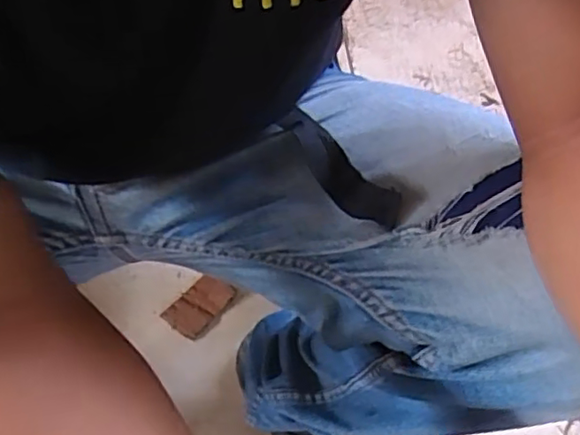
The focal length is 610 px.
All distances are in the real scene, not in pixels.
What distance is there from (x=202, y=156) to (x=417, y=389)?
20.7 cm

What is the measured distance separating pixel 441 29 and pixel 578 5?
807 mm

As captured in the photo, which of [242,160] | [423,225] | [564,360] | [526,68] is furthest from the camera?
[242,160]

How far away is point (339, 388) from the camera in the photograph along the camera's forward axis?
0.51 m

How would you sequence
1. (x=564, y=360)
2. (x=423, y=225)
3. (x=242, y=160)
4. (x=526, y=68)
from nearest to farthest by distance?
(x=526, y=68) → (x=564, y=360) → (x=423, y=225) → (x=242, y=160)

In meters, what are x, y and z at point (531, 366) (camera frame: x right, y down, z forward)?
(0.123, 0.076, 0.306)

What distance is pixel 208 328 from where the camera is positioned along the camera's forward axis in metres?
0.72

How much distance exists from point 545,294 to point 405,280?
7.4 cm

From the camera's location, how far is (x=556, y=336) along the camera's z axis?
28.3cm

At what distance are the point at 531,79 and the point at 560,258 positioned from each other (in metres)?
0.08

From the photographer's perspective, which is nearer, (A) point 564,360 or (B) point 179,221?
(A) point 564,360

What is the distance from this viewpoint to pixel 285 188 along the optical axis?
37.3 centimetres

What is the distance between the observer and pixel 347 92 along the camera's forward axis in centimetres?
41.1

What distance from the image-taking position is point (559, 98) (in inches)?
9.87

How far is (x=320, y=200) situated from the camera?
0.36 m

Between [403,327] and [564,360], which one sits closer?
[564,360]

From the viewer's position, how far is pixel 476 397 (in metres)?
0.36

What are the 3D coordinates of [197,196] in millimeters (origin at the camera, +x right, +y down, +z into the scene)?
(-58, -13, 392)

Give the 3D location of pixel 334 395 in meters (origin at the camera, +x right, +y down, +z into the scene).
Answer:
(0.037, 0.149, 0.514)

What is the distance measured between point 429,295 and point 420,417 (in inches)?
6.73

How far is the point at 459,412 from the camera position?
1.394 ft

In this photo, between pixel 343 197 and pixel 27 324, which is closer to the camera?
pixel 27 324

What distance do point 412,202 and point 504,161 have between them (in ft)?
0.17
